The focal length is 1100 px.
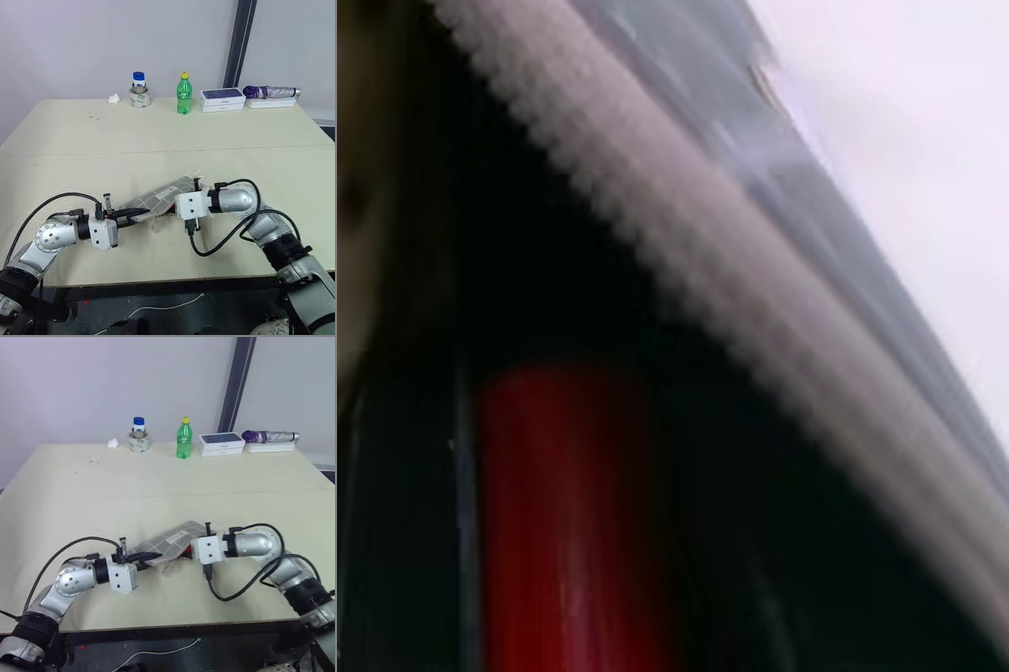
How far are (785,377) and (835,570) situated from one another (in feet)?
0.04

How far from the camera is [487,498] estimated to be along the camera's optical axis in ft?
0.23

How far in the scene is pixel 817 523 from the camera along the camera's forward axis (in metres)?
0.07

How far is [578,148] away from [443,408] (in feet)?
0.06

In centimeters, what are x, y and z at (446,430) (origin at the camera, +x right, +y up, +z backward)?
(-1.4, -0.6, -6.7)

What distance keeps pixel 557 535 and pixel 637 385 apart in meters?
0.01

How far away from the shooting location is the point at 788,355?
6.5 centimetres

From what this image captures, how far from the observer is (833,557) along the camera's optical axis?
64mm

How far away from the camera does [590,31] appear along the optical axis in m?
0.06

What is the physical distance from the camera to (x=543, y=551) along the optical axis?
68 millimetres

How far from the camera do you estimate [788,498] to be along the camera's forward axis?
66 mm

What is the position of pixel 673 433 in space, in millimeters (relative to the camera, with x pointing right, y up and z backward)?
(0, -6, -70)

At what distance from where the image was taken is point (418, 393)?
6.8cm

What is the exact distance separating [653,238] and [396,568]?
0.02m

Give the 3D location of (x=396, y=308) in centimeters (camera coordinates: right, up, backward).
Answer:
(-2.0, 0.2, -7.7)

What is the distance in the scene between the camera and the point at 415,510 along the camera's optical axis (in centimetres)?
6.2

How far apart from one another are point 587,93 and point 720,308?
1.5 cm
